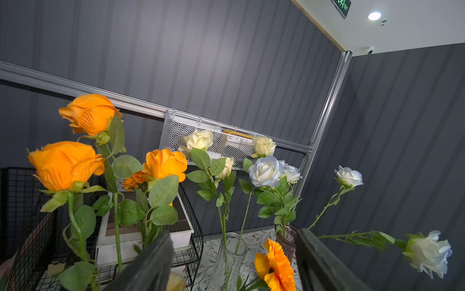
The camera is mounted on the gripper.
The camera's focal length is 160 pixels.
Input: gripper pushed 10 centimeters where it points... still short of the stem at 83,251? True or false?
Output: false
Input: to reach the stem at 83,251 do the jaws go right? True or false?
Output: false
Input: Please tell me how far I should go up or down in the end effector's frame to center on the stem at 83,251. Give it in centimetres. Answer in a sentence.
Output: Go 12.2 centimeters down.
